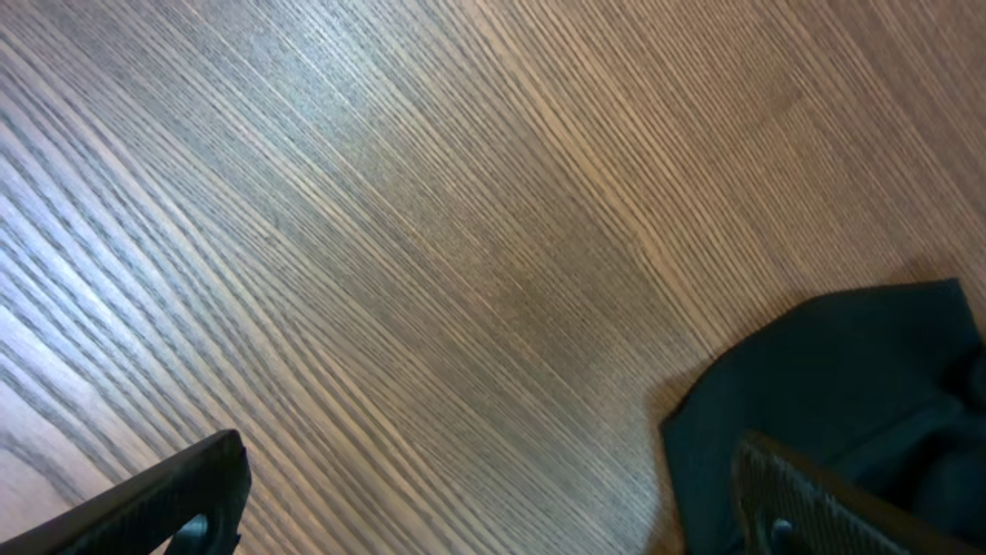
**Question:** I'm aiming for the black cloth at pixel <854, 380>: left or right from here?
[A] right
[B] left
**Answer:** [A] right

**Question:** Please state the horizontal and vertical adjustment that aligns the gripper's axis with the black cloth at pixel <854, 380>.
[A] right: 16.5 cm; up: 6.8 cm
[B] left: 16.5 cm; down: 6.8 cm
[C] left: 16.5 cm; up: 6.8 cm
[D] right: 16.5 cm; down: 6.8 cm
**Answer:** [D] right: 16.5 cm; down: 6.8 cm

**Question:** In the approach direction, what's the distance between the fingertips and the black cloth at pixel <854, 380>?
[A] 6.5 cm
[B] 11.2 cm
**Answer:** [B] 11.2 cm

